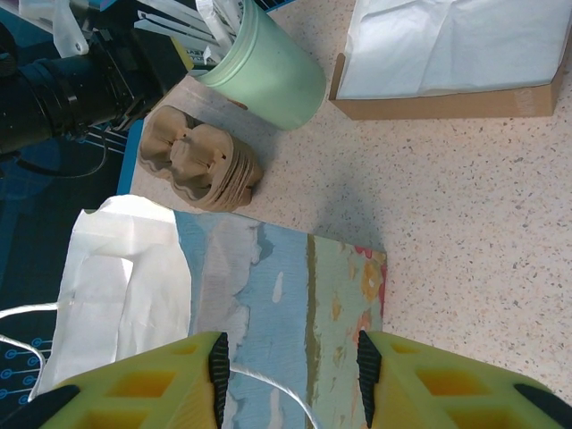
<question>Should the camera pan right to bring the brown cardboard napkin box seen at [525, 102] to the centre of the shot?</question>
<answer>yes</answer>
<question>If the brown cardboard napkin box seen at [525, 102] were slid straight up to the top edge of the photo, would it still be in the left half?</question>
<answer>no</answer>
